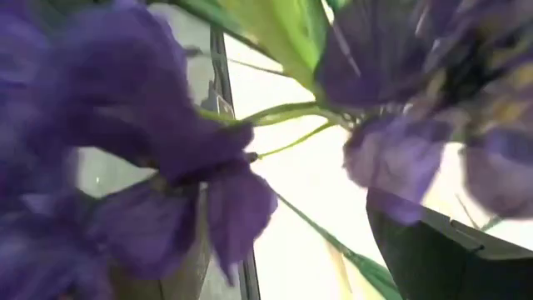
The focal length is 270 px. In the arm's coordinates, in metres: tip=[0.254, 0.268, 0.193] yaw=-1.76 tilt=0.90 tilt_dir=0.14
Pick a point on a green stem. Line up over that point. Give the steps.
Green stem: pixel (301, 140)
Spot straight below the gripper: (353, 251)
Gap right in the image: about -0.049 m
Gap up in the image: about 0.139 m
Image right, in the arm's axes = (cos(yaw), sin(yaw)) = (cos(-1.76), sin(-1.76)) = (-0.188, -0.982)
Image up, in the arm's axes = (-sin(yaw), cos(yaw)) = (0.982, -0.188)
Move = gap right * image right + gap up * image up = -0.049 * (-0.188, -0.982) + 0.139 * (0.982, -0.188) = (0.146, 0.022) m
New position = tip + move = (0.254, 0.268) + (0.146, 0.022) = (0.400, 0.290) m
Distance to move = sqrt(0.146^2 + 0.022^2) = 0.148 m
Lined up before the move (within 0.02 m)? 0.148 >= 0.02, so no
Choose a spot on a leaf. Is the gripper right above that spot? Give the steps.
Leaf: pixel (375, 272)
Spot straight below the gripper: (353, 251)
Gap right in the image: about 0.018 m
Gap up in the image: about -0.020 m
Image right, in the arm's axes = (cos(yaw), sin(yaw)) = (cos(-1.76), sin(-1.76)) = (-0.188, -0.982)
Image up, in the arm's axes = (-sin(yaw), cos(yaw)) = (0.982, -0.188)
Move = gap right * image right + gap up * image up = 0.018 * (-0.188, -0.982) + (-0.020) * (0.982, -0.188) = (-0.023, -0.014) m
New position = tip + move = (0.254, 0.268) + (-0.023, -0.014) = (0.231, 0.254) m
Distance to move = sqrt((-0.023)^2 + (-0.014)^2) = 0.027 m
Lined up (within 0.02 m)? 0.027 >= 0.02, so no
